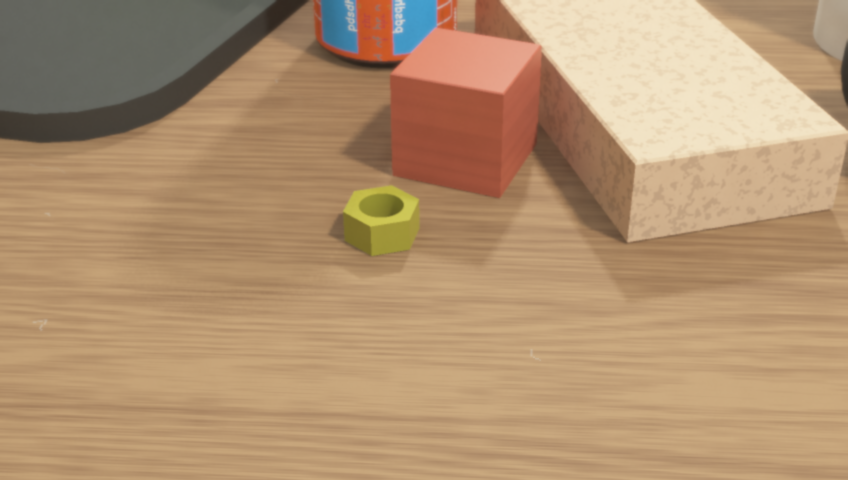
Estimate, in the real 3D scene, the distance from the point at <363, 3> to the point at <768, 330>. In millimetres, please.
About 187mm.
Estimate, in the real 3D scene, the distance from the block at <465, 111> to the point at <82, 300>. In millimetres, please.
About 120mm.
Estimate, in the real 3D scene, the distance from the point at <400, 467> to the point at <380, 241>. In millimetres, please.
About 83mm.
Estimate, in the real 3D scene, the distance from the nut at <381, 220> to the point at <370, 142>. In millimetres, please.
About 63mm.
How far does the camera sit from the nut at <381, 220>? In millimetres, please.
331mm from the camera.
Compute the depth of the point at <400, 467> in camera coordinates. In millimetres, please.
Its depth is about 267mm.
